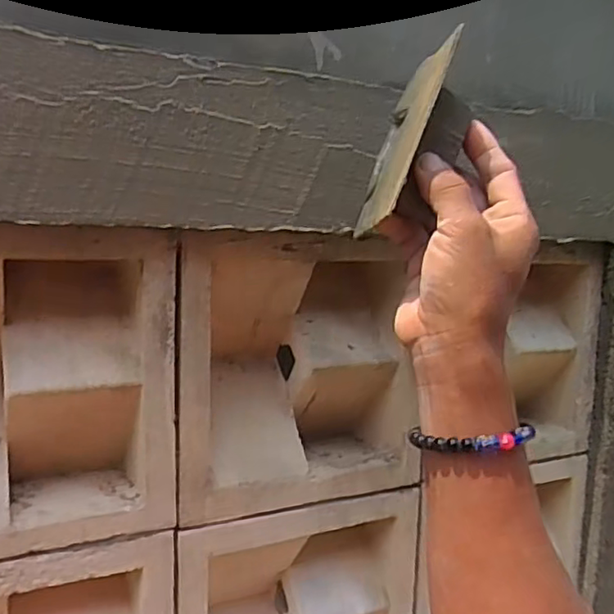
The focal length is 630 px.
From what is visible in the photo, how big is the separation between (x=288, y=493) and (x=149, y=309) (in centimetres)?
17.1

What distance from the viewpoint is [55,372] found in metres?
0.388

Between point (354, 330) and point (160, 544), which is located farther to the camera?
point (354, 330)

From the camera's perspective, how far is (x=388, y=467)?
49.5cm

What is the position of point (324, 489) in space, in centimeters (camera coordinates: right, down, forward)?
(1.3, 13.7, 46.9)

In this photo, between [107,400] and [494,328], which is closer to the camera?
[494,328]

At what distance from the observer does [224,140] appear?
39.1 centimetres

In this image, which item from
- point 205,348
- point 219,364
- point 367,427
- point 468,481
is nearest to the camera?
point 468,481

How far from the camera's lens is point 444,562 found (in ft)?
1.091

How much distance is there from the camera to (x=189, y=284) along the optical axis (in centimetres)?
40.8

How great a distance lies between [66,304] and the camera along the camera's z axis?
1.358 ft

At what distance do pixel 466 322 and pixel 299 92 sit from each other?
7.54 inches

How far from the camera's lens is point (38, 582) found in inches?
14.98

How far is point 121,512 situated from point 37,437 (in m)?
0.073

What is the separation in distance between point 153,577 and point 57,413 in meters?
0.126

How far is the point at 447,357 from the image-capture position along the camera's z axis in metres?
0.326

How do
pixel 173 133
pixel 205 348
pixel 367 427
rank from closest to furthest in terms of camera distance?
1. pixel 173 133
2. pixel 205 348
3. pixel 367 427

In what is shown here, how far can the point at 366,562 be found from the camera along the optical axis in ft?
1.689

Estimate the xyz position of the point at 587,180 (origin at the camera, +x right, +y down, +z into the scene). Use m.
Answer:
(0.237, -0.107, 0.531)

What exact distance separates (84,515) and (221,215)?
20.5 centimetres

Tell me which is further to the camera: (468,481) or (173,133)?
(173,133)

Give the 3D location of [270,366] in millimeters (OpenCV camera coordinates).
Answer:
(-29, 47, 502)

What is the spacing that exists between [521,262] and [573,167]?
9.49 inches
